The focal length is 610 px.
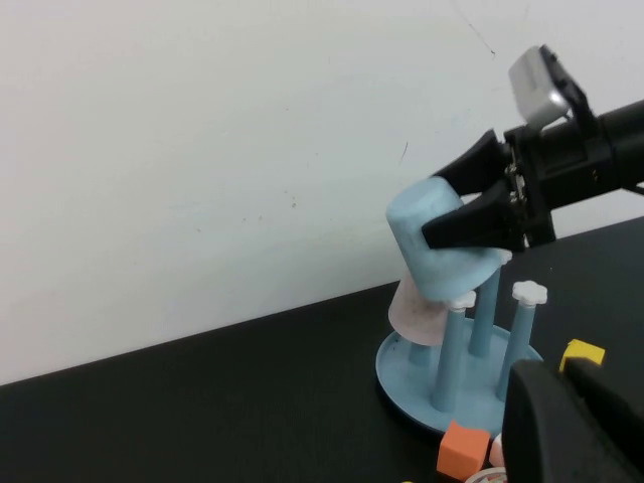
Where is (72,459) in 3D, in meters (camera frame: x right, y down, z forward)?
(-0.222, 0.187, 0.544)

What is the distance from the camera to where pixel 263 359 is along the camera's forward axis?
0.675 metres

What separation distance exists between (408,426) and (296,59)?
1.272 feet

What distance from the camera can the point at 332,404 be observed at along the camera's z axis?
0.623 metres

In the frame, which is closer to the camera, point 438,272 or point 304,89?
point 438,272

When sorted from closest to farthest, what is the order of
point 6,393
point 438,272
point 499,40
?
point 438,272, point 6,393, point 499,40

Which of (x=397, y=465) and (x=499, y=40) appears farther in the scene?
(x=499, y=40)

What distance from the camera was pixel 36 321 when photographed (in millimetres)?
616

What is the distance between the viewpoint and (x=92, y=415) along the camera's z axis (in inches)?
23.24

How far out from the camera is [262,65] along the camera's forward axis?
2.034ft

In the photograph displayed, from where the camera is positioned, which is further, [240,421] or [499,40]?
[499,40]

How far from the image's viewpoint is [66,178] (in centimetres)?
57.3

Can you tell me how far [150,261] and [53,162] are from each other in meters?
0.143

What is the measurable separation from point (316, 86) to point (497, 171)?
250 millimetres

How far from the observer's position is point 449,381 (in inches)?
24.04

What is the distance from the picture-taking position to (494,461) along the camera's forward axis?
22.31 inches

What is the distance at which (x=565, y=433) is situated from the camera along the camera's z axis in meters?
0.086

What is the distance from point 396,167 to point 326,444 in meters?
0.354

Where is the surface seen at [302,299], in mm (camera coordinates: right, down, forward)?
(-28, 67, 784)

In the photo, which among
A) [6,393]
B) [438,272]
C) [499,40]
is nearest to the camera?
[438,272]

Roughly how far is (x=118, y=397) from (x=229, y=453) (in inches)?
5.31

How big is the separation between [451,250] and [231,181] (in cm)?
27.4

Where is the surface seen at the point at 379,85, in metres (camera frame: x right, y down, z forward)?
(0.063, -0.186, 0.700)
